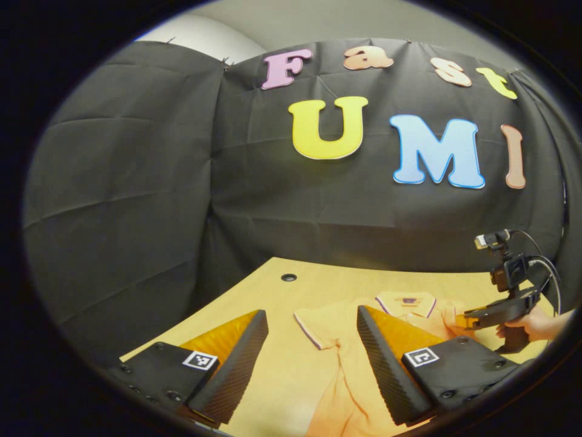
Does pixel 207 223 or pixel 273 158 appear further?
pixel 207 223

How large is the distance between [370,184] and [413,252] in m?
0.353

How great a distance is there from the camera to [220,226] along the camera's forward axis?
3.468 feet

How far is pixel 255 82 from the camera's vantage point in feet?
2.697

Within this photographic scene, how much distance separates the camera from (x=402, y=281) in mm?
588

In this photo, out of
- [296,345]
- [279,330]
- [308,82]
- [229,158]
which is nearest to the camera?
[296,345]

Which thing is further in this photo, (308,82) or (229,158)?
(229,158)

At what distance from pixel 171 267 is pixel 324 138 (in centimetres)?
97.0

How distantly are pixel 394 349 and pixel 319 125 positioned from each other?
2.805 ft

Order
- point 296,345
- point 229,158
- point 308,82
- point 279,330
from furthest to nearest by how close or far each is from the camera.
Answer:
point 229,158, point 308,82, point 279,330, point 296,345

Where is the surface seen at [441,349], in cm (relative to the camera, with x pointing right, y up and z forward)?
(6.8, -7.0, 4.9)

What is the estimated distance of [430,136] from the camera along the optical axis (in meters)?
0.533

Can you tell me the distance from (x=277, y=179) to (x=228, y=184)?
0.300 metres

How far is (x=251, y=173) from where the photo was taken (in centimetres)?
91.1

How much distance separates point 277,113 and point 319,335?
989 millimetres

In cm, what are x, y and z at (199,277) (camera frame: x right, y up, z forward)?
(-54.1, -38.1, 99.6)

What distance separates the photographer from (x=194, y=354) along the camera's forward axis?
0.217 ft

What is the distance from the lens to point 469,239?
52.6 cm

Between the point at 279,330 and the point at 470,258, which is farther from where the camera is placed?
the point at 470,258

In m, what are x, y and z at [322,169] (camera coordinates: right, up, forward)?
(0.124, 0.227, 0.762)

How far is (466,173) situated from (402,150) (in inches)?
11.22

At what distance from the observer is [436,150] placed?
53.5 centimetres

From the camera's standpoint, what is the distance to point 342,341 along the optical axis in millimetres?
343
